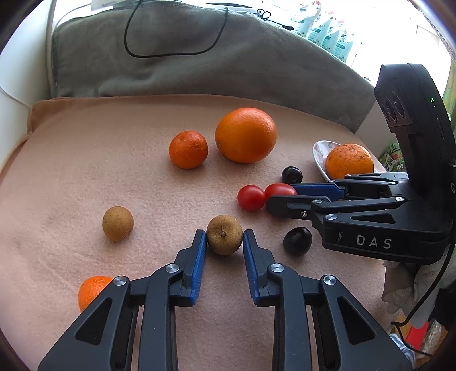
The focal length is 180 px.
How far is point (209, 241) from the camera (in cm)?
11.5
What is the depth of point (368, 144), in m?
0.51
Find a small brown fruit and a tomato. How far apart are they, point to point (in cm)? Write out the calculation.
Small brown fruit: at (224, 231), depth ≈ 11.3 cm
Tomato: at (250, 196), depth ≈ 15.0 cm
Offset in the image plane ≈ 3.1 cm
Depth offset = 15.0 − 11.3 = 3.7 cm
Distance = √(offset in the image plane² + depth offset²) = √(3.1² + 3.7²) = 4.8 cm
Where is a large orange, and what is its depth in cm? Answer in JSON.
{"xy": [246, 134], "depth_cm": 16.8}
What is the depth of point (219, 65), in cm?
24.0
